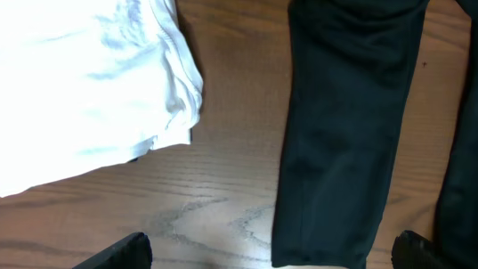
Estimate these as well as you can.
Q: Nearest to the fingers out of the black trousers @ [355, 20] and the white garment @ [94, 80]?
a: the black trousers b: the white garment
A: b
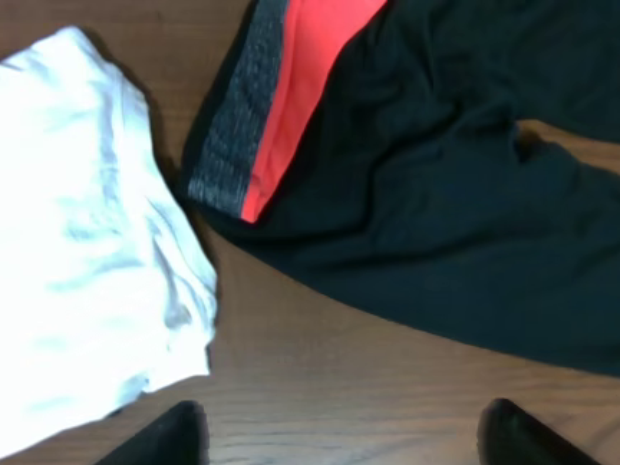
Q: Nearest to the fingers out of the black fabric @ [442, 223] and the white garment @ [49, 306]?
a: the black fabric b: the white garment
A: b
